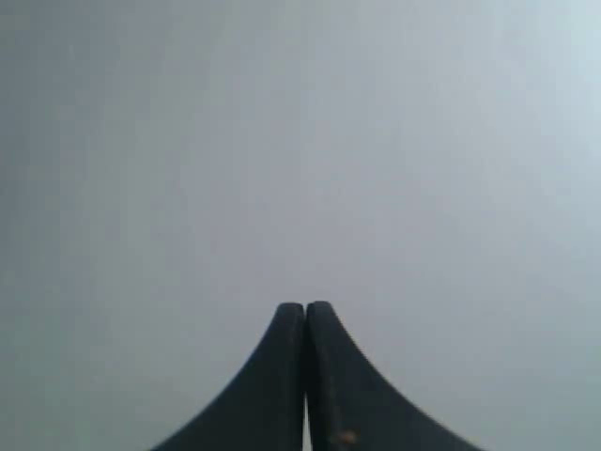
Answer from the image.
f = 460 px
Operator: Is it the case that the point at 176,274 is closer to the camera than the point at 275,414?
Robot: no
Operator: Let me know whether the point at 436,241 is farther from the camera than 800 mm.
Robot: no
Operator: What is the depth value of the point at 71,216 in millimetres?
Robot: 511
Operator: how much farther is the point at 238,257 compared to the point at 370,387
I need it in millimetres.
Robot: 420
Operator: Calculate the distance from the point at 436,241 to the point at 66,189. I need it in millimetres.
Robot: 402
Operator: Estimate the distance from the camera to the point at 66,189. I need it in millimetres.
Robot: 511
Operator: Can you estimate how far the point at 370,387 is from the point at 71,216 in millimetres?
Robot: 507
